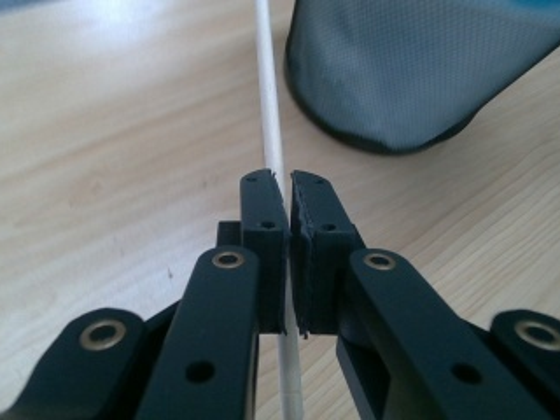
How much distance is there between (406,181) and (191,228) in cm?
20.0

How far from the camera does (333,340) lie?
0.933 feet

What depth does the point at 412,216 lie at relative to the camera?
0.342 m

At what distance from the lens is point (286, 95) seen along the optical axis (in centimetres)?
36.6

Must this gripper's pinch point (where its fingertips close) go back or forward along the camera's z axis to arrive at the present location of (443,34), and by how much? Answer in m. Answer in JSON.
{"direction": "forward", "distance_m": 0.123}

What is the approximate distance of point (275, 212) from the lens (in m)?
0.095

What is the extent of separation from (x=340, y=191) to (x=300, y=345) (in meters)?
0.134

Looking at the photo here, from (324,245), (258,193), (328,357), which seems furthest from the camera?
(328,357)

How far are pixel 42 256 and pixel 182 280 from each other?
101mm

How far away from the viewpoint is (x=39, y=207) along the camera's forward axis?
27.4 cm

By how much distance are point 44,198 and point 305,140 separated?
0.221 meters

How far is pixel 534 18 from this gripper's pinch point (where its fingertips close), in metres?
0.198

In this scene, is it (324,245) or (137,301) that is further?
(137,301)

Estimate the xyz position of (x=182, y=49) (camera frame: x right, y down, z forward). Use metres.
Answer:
(-0.094, -0.155, 0.362)

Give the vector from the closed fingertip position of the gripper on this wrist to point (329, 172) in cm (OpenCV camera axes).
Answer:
(4.1, -3.5, 23.0)

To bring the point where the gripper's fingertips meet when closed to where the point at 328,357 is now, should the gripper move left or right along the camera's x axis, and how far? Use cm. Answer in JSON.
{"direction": "right", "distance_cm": 3.2}

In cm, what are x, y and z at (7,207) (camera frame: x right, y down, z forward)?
(-20.2, -0.2, 26.9)

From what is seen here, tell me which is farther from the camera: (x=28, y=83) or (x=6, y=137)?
(x=28, y=83)

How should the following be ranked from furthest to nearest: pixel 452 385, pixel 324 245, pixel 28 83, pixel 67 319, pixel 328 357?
pixel 28 83, pixel 328 357, pixel 67 319, pixel 324 245, pixel 452 385

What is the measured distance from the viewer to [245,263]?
7.7 centimetres

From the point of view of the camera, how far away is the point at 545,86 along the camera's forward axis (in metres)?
0.453

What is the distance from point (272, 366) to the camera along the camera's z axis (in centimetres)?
26.8

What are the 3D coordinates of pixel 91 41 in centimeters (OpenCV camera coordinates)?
(-17.6, -15.8, 34.4)

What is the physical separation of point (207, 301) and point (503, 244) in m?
0.358

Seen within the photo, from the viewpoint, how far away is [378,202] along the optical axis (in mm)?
341

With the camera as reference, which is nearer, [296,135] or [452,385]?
[452,385]

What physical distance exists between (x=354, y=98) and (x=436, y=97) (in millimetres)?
60
